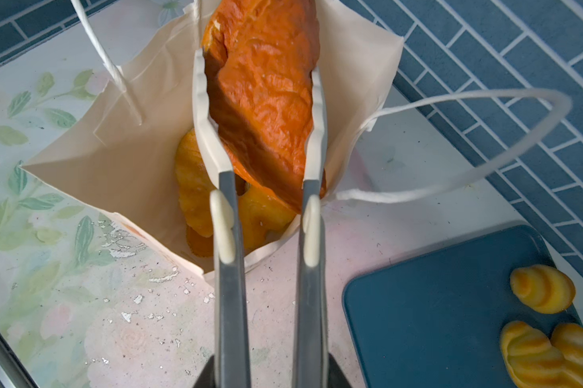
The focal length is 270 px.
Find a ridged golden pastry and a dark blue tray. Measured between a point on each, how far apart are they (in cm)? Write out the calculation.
Ridged golden pastry: pixel (543, 288), depth ≈ 41.1 cm
Dark blue tray: pixel (429, 311), depth ≈ 41.7 cm
Difference in the image plane ≈ 17.6 cm
Depth difference = 41.7 - 41.1 = 0.6 cm
Straight-line distance = √(difference in the image plane² + depth difference²) = √(17.6² + 0.6²) = 17.6 cm
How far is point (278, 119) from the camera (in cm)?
14.1
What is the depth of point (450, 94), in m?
0.460
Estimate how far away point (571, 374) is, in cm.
39.2
